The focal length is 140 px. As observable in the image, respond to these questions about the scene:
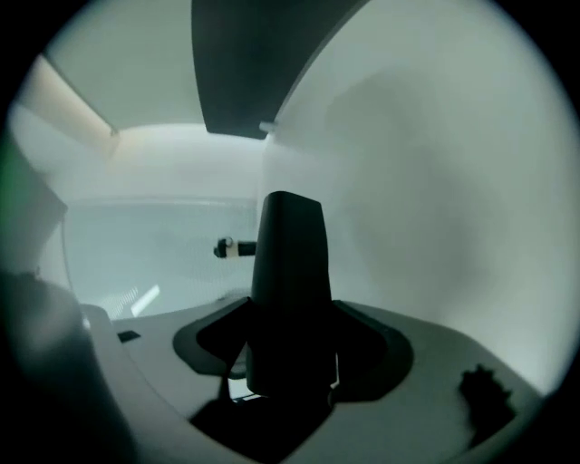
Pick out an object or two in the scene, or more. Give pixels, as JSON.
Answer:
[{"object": "glasses case", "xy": [288, 282]}]

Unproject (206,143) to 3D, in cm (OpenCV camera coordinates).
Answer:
(-48.2, -50.0, 63.2)

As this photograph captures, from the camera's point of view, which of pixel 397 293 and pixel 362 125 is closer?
pixel 397 293

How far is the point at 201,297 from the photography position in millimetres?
682

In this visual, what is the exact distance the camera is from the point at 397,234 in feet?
0.319

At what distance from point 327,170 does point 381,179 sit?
0.286 ft

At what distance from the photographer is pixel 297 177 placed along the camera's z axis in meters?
0.270

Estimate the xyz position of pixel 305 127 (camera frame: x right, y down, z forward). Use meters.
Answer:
(0.030, -0.203, 0.230)

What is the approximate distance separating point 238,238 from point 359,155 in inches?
29.31

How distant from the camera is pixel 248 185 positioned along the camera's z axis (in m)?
0.755

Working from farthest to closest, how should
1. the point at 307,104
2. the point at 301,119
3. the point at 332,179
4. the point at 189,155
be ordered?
the point at 189,155, the point at 301,119, the point at 307,104, the point at 332,179

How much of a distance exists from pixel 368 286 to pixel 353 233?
0.192 feet

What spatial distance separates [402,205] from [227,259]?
81.3 centimetres

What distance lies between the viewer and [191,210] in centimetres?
65.4

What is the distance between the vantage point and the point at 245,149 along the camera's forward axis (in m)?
0.722

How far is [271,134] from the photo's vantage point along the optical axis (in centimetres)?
48.9

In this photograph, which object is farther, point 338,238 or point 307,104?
point 307,104

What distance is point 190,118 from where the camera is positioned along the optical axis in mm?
476
